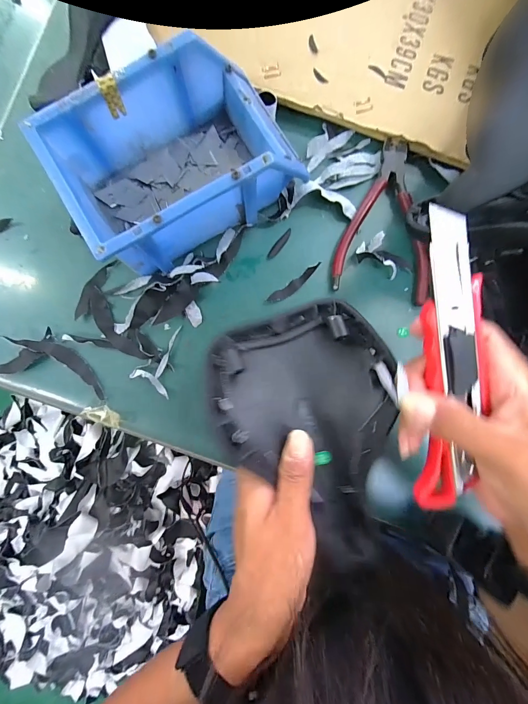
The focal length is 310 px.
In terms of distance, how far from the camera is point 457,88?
28.8 centimetres

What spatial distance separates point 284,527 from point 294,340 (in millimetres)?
124

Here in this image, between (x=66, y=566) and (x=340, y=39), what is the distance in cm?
109.8

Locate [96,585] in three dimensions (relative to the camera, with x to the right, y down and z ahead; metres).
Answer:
(-0.429, 0.598, 0.808)

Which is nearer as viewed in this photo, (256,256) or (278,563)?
(278,563)

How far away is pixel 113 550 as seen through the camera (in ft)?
2.55

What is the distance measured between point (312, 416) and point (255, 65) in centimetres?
32.0

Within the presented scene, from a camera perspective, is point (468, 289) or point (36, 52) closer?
point (468, 289)

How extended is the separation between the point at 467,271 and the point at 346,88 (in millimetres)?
235

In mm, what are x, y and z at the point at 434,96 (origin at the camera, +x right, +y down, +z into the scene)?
(155, -234, 288)

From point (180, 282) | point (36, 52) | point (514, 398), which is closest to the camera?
point (514, 398)

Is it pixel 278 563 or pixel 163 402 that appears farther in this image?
pixel 163 402

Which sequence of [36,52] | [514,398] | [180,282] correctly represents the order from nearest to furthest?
[514,398], [180,282], [36,52]

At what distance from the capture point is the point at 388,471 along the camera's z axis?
0.910ft

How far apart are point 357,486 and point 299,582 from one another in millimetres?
76

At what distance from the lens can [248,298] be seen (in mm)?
289

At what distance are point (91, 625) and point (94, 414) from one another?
3.240 ft

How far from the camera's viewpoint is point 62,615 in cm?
88.7

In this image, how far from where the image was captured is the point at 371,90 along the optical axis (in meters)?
0.29

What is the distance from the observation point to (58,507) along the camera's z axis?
811 millimetres

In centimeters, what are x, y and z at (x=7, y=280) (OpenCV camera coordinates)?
(-23.7, -6.6, 29.2)

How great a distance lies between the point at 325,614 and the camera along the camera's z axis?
0.702 ft

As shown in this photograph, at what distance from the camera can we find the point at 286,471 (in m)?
0.21
